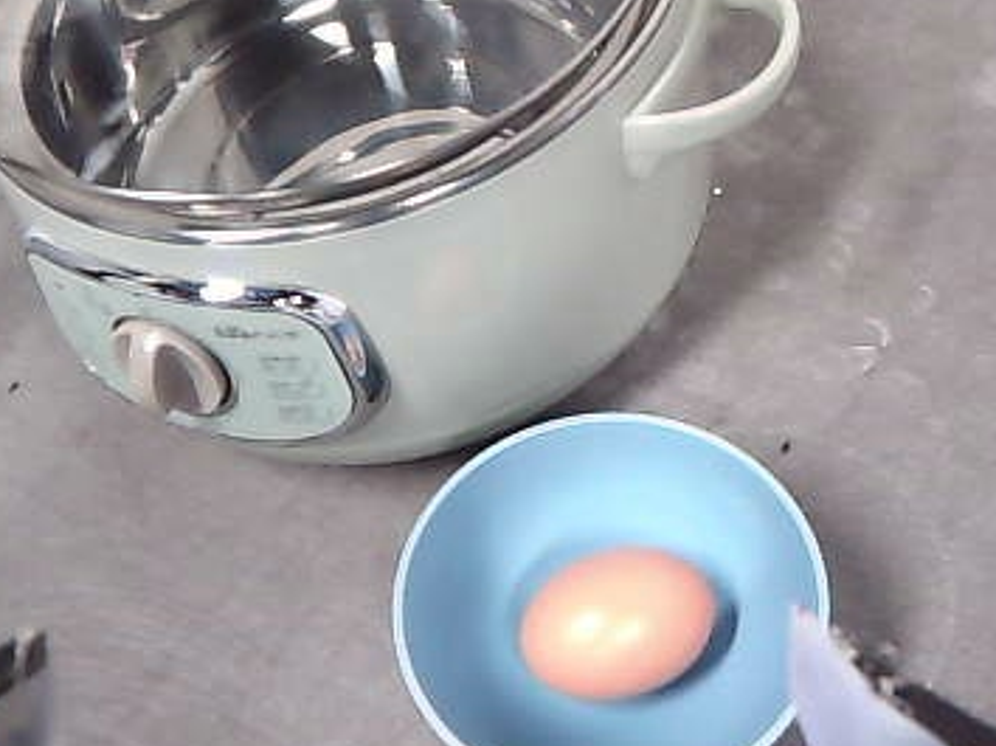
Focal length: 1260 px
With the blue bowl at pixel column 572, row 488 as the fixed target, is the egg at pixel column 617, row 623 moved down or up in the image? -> up
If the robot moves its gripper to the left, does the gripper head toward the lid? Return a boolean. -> true
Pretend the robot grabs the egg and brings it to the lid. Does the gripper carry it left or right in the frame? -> left
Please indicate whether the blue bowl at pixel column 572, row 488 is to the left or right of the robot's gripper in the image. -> right
